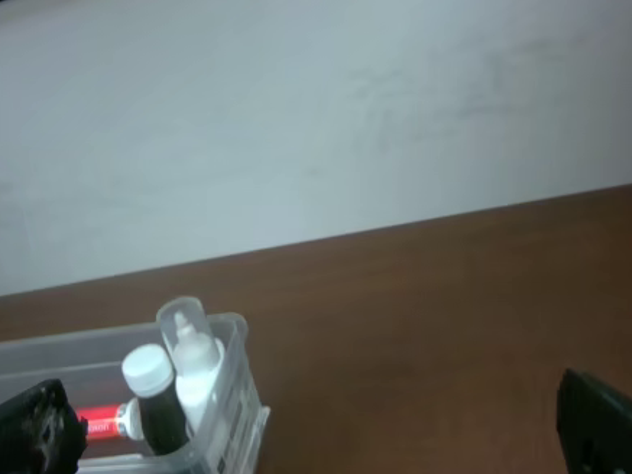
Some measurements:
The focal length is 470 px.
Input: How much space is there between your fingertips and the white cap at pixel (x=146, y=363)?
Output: about 233mm
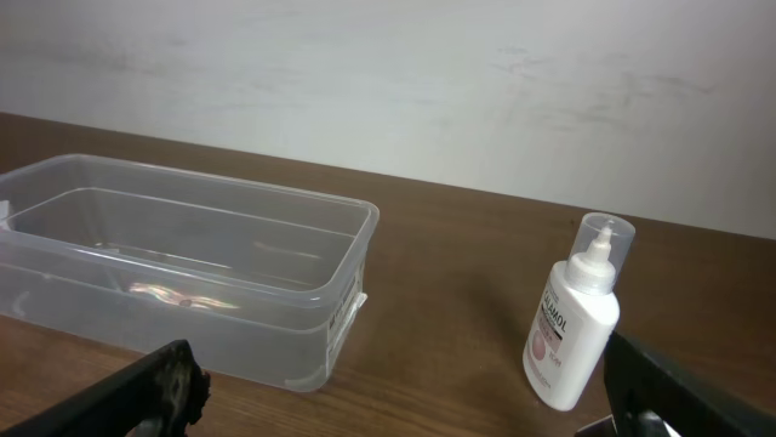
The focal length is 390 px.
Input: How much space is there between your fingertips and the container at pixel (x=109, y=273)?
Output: about 246mm
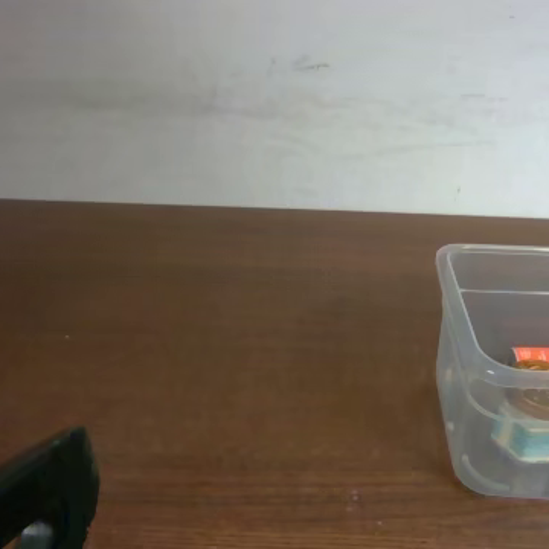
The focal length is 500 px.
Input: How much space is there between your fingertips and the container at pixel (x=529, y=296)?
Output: about 288mm
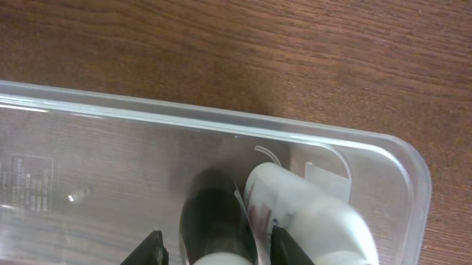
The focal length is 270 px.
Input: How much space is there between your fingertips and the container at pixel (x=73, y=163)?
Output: about 134mm
